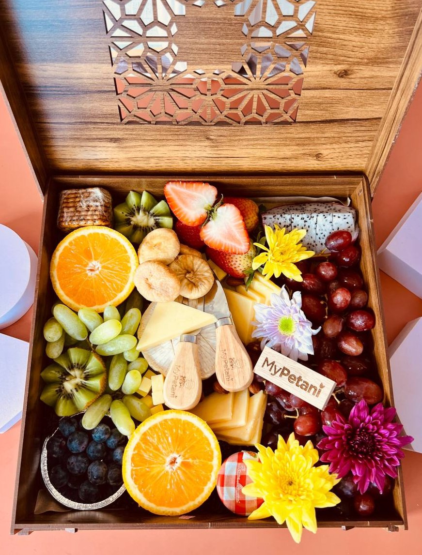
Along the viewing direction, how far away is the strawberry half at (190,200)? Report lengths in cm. Roughly 50.9 cm from the viewpoint.
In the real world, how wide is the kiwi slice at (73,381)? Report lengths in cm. I'd estimate 5.0 cm.
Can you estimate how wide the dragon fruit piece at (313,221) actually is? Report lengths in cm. 3.7 cm, roughly.
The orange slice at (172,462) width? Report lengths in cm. roughly 7.3 cm
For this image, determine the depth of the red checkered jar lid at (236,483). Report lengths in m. I'd say 0.458 m.
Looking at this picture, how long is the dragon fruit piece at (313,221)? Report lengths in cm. Maybe 7.4 cm.
